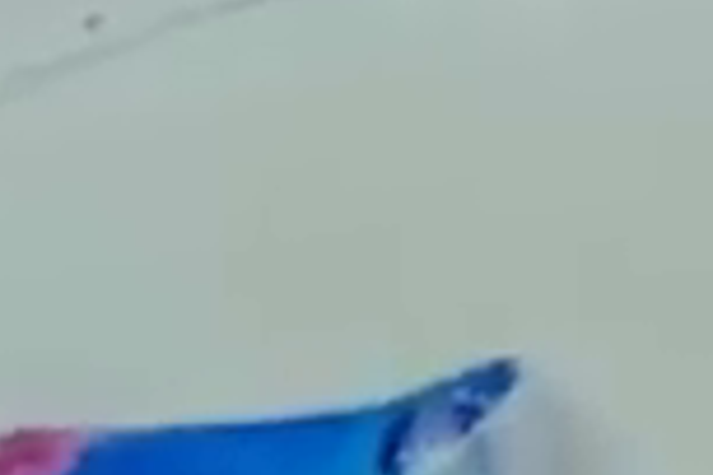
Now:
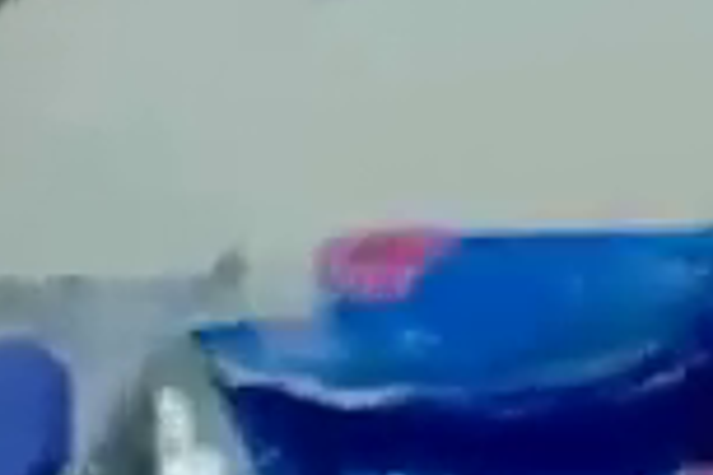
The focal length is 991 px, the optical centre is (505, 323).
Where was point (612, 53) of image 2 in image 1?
[284, 159]
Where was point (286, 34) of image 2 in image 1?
out of view
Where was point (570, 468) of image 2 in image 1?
out of view
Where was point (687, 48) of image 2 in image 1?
[367, 149]
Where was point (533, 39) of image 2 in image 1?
[202, 143]
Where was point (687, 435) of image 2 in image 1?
out of view
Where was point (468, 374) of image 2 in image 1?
out of view
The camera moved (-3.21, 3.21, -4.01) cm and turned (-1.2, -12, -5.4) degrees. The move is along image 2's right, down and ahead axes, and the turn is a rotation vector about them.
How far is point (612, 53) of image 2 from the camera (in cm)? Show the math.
Match in image 1: (284, 159)
Lens distortion: too large to triangulate
Estimated depth ≈ 28.9 cm
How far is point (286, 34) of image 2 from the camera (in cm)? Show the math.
Match in image 1: out of view, so can't triangulate
Estimated depth ≈ 40.7 cm
